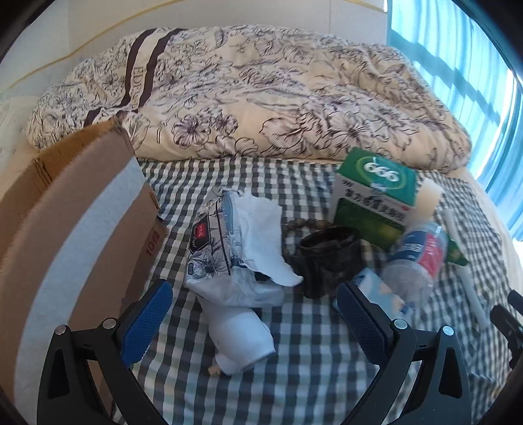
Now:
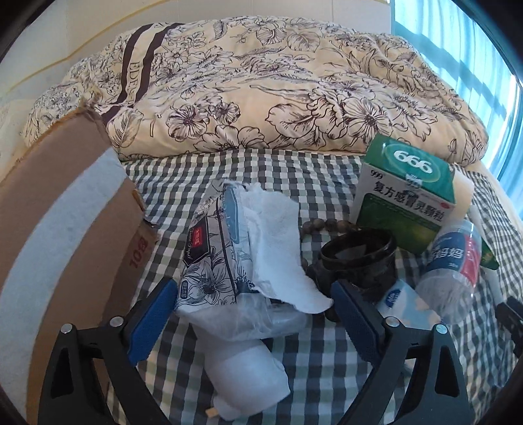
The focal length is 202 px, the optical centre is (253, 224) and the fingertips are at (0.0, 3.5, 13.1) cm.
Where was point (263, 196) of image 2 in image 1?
[253, 200]
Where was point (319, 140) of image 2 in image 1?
[306, 150]
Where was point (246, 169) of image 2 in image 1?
[242, 175]
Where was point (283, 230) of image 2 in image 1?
[269, 227]
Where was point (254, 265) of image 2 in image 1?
[243, 249]
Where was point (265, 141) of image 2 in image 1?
[258, 151]
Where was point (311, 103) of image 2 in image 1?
[300, 117]
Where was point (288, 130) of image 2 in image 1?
[279, 141]
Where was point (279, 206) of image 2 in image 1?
[266, 209]
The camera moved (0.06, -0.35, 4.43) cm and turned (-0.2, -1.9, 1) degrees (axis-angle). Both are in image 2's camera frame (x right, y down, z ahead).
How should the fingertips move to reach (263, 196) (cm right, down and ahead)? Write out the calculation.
Match in image 1: (253, 200)
Lens distortion: small
Without the rotation = (253, 200) rotated by (0.2, 1.9, -1) degrees = (259, 199)
Disparity in x = 259 - 263 = -4 px, too small to triangulate
Depth ≈ 15.2 cm
Right of the camera = (x - centre x) * depth / focal length = (263 - 253) * 15.2 / 202 = 0.8 cm
Down from the camera = (y - centre y) * depth / focal length = (196 - 224) * 15.2 / 202 = -2.1 cm
Offset = (right, down, depth) - fingertips = (0.8, -2.1, 15.2) - (0.0, 3.5, 13.1) = (0.8, -5.6, 2.1) cm
Would closing now pinch that exact spot? no
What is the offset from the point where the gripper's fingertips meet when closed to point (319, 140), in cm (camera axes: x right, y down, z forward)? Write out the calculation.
Match in image 1: (306, 150)
Lens distortion: too large to triangulate
Depth ≈ 26.1 cm
Right of the camera ≈ 9.6 cm
Down from the camera ≈ -12.1 cm
Offset = (right, down, depth) - fingertips = (9.6, -12.1, 26.1) - (0.0, 3.5, 13.1) = (9.6, -15.6, 13.0) cm
Would closing now pinch that exact spot? no
